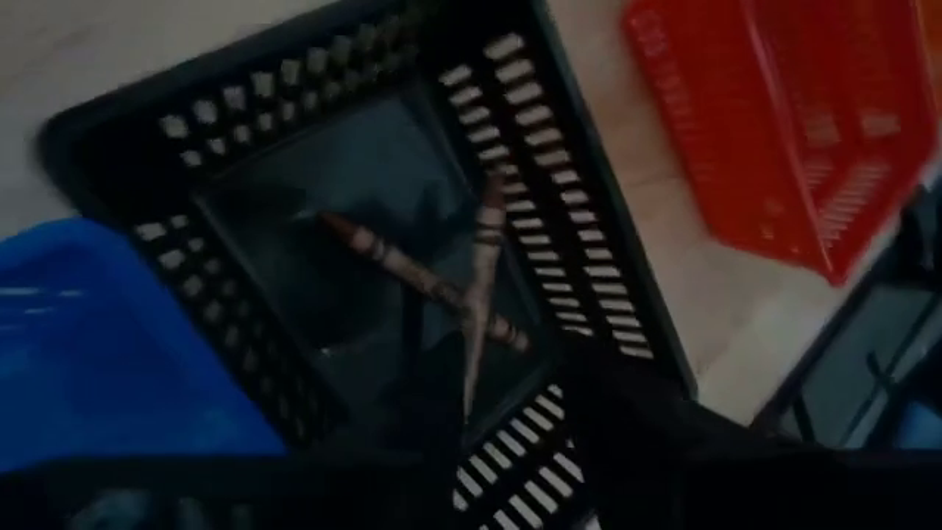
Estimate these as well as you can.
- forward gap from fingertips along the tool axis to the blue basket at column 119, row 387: 0.7in.
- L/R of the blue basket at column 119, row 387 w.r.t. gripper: Left.
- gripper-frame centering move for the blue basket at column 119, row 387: Left: 4.3in; down: 0.8in.
